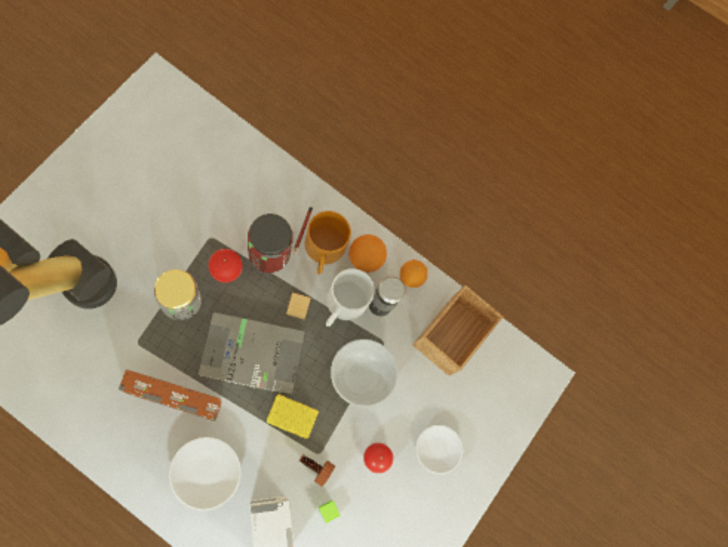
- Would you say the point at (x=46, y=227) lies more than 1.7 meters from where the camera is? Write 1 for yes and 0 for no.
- 0
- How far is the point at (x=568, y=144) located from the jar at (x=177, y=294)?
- 1.88 meters
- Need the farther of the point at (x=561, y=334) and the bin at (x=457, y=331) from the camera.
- The point at (x=561, y=334)
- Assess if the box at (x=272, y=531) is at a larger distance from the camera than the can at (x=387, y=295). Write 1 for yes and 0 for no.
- 0
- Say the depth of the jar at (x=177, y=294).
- 1.26 meters
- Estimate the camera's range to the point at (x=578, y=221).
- 2.57 meters
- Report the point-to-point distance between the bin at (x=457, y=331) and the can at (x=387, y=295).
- 0.22 meters
